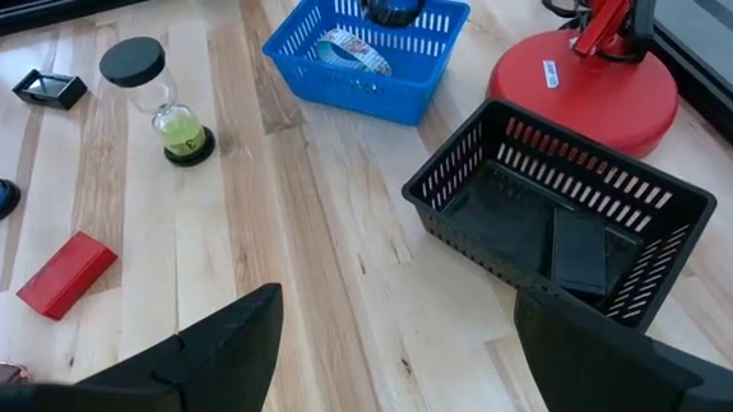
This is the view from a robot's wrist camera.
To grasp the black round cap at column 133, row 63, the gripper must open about 46 millimetres.
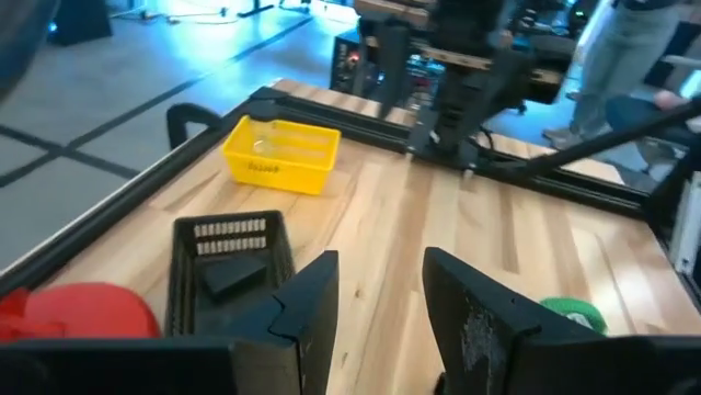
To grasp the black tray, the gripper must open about 112 millimetres.
